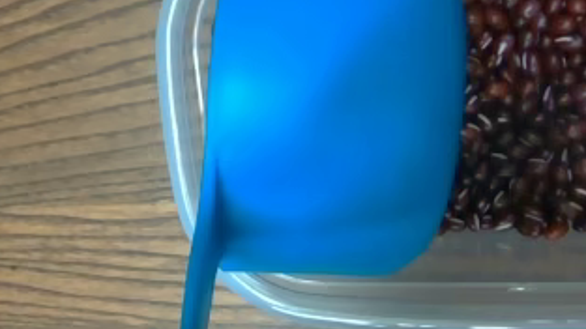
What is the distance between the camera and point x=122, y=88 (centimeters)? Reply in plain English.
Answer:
Measured from the camera, point x=122, y=88 is 24.4 cm away.
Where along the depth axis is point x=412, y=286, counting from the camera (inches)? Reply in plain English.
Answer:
From where the picture was taken, point x=412, y=286 is about 7.0 in away.
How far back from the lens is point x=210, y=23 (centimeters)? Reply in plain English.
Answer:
The distance from the camera to point x=210, y=23 is 16.5 cm.
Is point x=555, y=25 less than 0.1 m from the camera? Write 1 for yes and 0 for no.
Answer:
0
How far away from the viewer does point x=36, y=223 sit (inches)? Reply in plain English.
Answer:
Point x=36, y=223 is at a depth of 10.4 in.
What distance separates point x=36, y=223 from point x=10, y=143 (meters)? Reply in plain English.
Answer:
Measured point to point, point x=36, y=223 and point x=10, y=143 are 0.039 m apart.
